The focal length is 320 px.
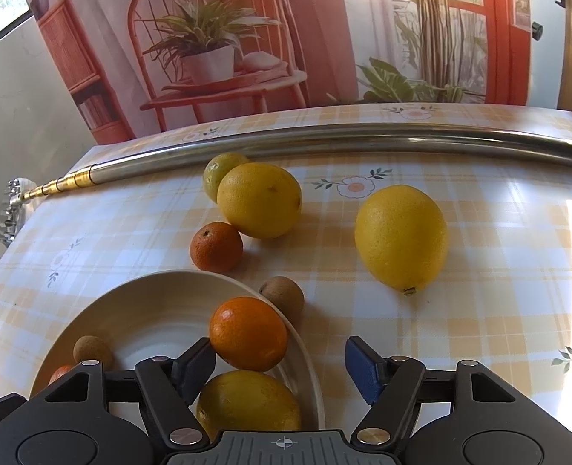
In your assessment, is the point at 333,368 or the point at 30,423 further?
the point at 333,368

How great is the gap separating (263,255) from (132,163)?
0.243 meters

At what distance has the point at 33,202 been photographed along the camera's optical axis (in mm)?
454

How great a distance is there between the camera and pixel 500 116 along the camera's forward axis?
1.039 feet

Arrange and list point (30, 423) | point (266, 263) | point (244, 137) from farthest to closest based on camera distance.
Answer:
point (244, 137), point (266, 263), point (30, 423)

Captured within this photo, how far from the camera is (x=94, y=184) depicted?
1.287ft

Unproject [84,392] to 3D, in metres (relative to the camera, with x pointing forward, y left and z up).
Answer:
(0.065, 0.055, -0.041)

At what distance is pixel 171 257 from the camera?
0.249 meters

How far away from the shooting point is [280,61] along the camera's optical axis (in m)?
0.638

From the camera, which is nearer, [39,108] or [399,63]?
[399,63]

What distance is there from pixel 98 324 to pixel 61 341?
1.28 inches

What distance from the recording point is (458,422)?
0.052 m

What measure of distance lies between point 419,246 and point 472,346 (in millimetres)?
64

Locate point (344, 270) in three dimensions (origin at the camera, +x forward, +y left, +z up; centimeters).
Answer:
(20.3, -3.8, -2.4)

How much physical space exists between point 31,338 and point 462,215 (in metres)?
0.392

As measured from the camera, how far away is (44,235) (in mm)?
343

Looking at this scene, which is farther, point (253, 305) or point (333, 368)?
point (333, 368)

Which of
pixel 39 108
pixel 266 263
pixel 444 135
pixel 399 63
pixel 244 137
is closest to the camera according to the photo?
pixel 266 263

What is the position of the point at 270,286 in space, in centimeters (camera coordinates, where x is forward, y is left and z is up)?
(17.7, 0.9, -3.0)

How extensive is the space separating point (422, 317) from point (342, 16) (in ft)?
1.998

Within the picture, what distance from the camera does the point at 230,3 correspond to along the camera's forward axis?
54.6 cm

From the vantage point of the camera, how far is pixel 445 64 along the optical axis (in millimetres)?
528

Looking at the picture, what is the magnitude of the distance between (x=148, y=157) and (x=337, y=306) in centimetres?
29.1
